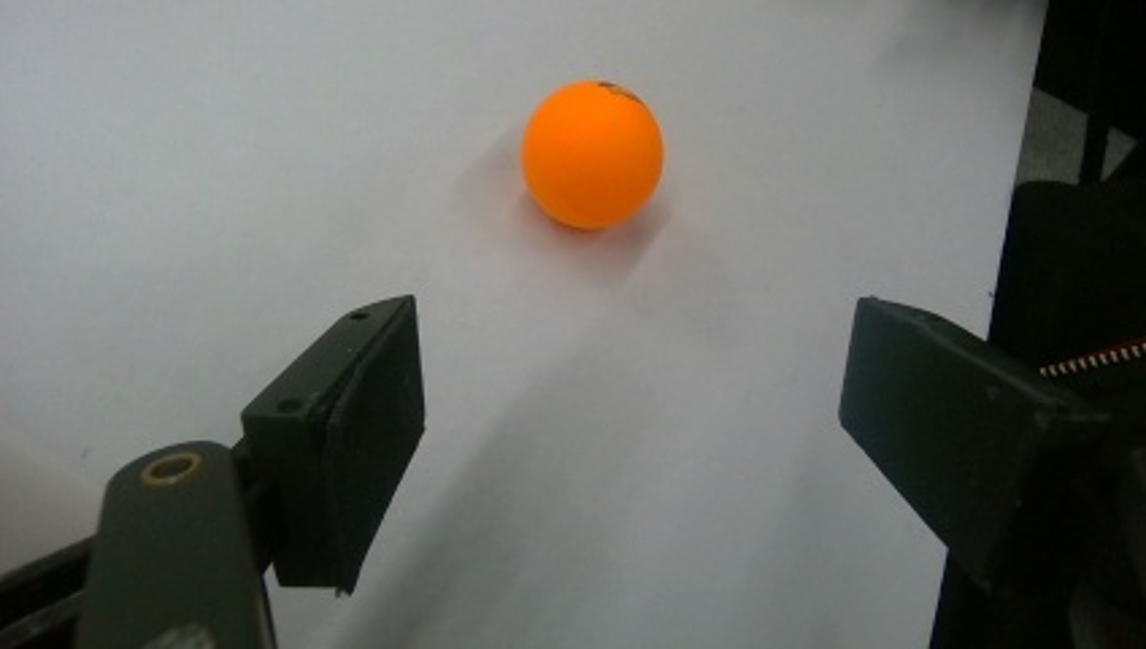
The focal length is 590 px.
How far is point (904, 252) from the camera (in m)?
0.197
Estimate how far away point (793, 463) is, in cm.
15.4
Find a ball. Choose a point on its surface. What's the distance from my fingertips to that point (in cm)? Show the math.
Where the fingertips would meet: pixel (625, 335), depth ~ 11.2 cm
Ball: pixel (595, 152), depth ~ 15.0 cm
Ahead = object depth - fingertip depth = 15.0 - 11.2 = 3.8 cm
Right of the fingertips ~ -0.4 cm
Down from the fingertips ~ -4.6 cm
Straight-line distance = sqrt(ahead**2 + right**2 + down**2) = sqrt(3.8**2 + (-0.4)**2 + (-4.6)**2) = 6.0 cm
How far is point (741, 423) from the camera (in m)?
0.158
